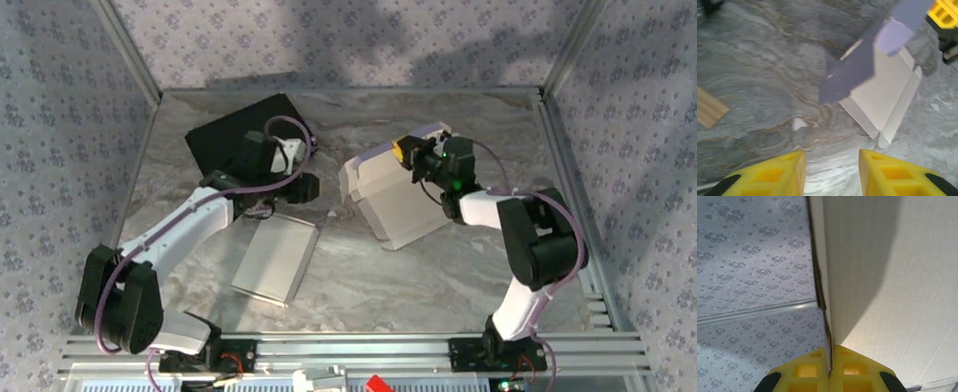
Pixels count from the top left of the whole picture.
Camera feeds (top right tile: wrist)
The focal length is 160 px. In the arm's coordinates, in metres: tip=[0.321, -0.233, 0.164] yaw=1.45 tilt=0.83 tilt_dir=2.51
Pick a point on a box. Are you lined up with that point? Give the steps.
Box: pixel (880, 94)
Going straight down, the gripper lands at: (781, 147)
Gap right in the picture: about 0.191 m
Gap up in the picture: about 0.101 m
Picture right, in the arm's axes = (cos(yaw), sin(yaw)) = (cos(1.45), sin(1.45)) = (0.121, 0.993)
Picture up, in the arm's axes = (-sin(yaw), cos(yaw)) = (-0.993, 0.121)
Move = gap right * picture right + gap up * picture up = 0.191 * (0.121, 0.993) + 0.101 * (-0.993, 0.121) = (-0.077, 0.202) m
Goal = tip + move = (0.321, -0.233) + (-0.077, 0.202) = (0.244, -0.031) m
Distance to move = sqrt((-0.077)^2 + 0.202^2) = 0.216 m
Lined up (within 0.02 m)? 0.216 >= 0.02, so no
